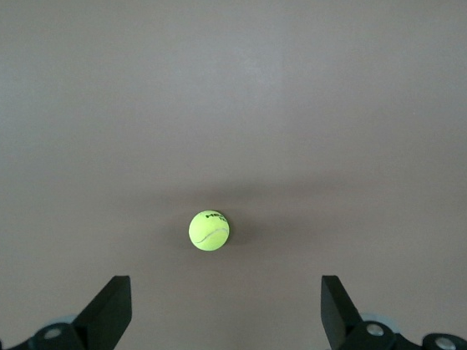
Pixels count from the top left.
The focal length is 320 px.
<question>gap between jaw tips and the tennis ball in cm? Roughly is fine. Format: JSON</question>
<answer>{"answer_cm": 38}</answer>
